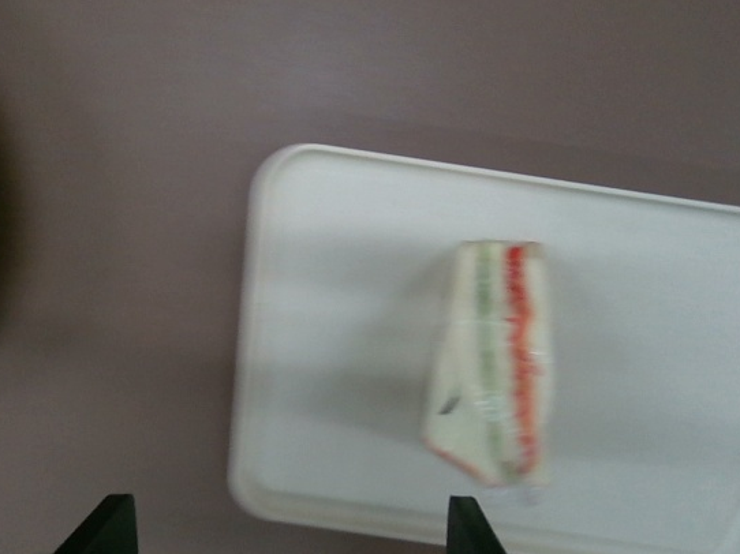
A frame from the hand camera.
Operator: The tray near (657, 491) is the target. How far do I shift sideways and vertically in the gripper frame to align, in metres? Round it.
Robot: Aligning the claw with the tray near (657, 491) in the tool frame takes 0.24 meters right and 0.10 meters down.
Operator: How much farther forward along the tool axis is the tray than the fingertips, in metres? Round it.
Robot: The forward offset of the tray from the gripper's fingertips along the gripper's pointing direction is 0.20 meters.
